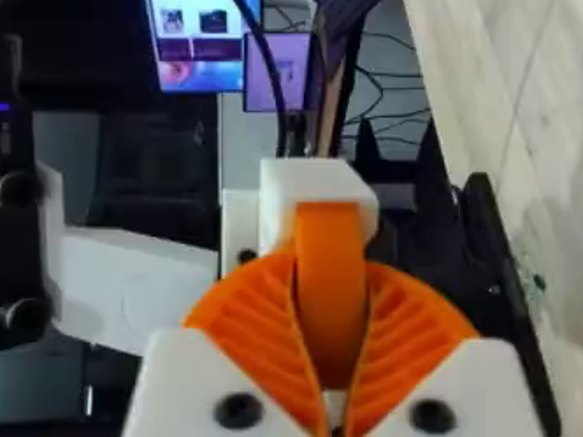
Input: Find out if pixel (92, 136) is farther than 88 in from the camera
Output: yes
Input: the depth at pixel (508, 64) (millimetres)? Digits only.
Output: 454
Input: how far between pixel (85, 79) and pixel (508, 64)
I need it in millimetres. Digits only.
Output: 2706
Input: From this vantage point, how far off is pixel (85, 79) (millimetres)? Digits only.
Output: 2894
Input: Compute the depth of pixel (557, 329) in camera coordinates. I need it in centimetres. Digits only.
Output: 37.9
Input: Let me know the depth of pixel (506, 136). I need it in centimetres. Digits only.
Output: 45.6
